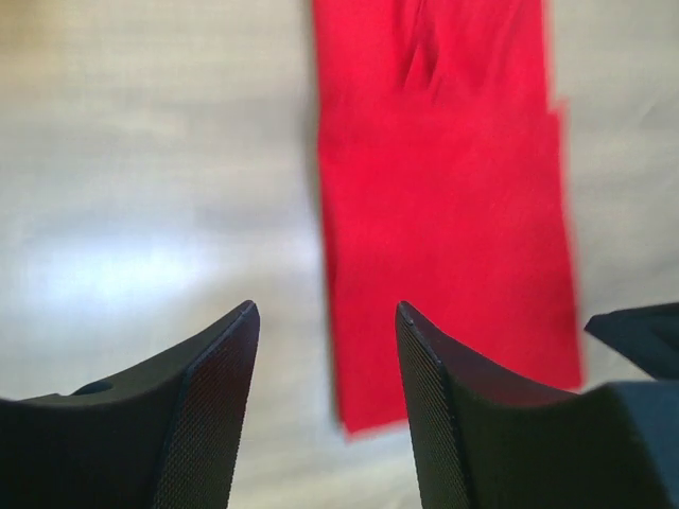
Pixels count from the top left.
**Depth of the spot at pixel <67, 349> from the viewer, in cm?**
Measured from the camera, the spot at pixel <67, 349> is 23.9 cm away.

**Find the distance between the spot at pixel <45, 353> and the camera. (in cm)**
From where the picture was taken, the spot at pixel <45, 353> is about 23.6 cm away.

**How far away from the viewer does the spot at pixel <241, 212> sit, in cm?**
The spot at pixel <241, 212> has a depth from the camera of 26.9 cm.

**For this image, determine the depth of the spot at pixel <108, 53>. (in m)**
The spot at pixel <108, 53> has a depth from the camera of 0.253 m.

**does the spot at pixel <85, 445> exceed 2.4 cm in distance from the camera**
Yep

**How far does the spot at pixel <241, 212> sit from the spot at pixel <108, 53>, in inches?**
The segment joining the spot at pixel <108, 53> and the spot at pixel <241, 212> has a length of 4.9 in.

